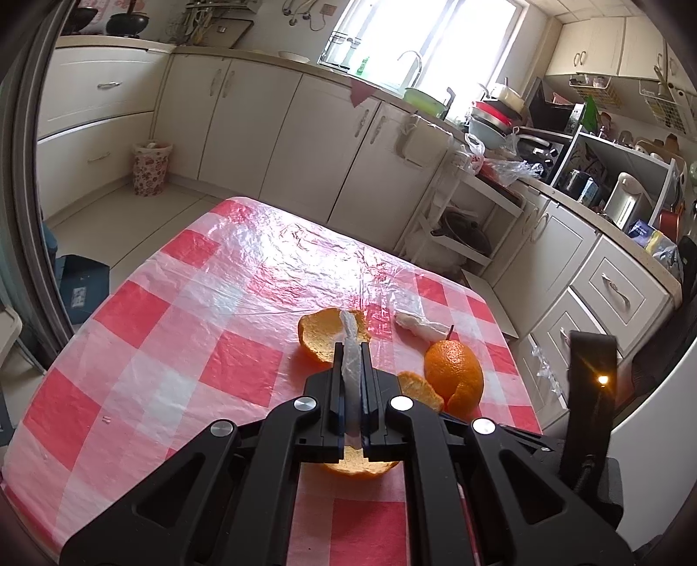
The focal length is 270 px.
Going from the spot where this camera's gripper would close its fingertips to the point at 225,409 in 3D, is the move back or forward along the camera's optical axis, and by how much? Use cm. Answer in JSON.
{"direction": "forward", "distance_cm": 2.3}

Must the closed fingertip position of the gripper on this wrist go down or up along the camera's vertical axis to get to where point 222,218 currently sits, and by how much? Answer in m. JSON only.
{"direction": "up", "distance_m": 0.124}

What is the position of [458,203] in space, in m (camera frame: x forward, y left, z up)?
(1.188, -0.540, 0.387)

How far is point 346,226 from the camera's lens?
4.311 ft

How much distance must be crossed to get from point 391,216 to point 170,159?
48.21 inches

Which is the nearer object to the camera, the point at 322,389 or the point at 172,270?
the point at 322,389

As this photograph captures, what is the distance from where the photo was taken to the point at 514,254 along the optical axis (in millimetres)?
990

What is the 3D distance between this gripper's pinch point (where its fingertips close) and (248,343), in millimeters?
113

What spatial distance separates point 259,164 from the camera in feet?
3.76

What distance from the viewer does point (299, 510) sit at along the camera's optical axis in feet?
0.39

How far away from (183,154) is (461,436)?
60.27 inches

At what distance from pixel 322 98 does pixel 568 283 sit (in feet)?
3.98

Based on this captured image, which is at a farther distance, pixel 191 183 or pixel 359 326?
pixel 191 183

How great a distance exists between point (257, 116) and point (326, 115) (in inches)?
12.75

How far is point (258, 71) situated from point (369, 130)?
59.6 centimetres

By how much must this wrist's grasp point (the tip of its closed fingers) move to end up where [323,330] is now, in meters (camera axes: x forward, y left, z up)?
(0.111, 0.022, -0.008)

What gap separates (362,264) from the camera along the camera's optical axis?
1.275ft

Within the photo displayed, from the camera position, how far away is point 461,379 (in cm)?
22.9

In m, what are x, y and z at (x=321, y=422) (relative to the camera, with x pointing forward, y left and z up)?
(0.075, 0.008, -0.043)

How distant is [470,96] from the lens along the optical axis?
1.28m

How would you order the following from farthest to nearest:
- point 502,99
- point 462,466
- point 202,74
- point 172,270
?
point 502,99 > point 202,74 > point 172,270 > point 462,466

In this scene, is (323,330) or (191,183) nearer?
(323,330)

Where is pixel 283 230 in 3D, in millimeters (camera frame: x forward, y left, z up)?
(373, 93, 77)

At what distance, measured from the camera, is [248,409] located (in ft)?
0.53

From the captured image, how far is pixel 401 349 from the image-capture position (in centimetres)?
27.9

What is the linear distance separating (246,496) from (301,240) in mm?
349

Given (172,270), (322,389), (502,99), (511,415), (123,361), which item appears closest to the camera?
(322,389)
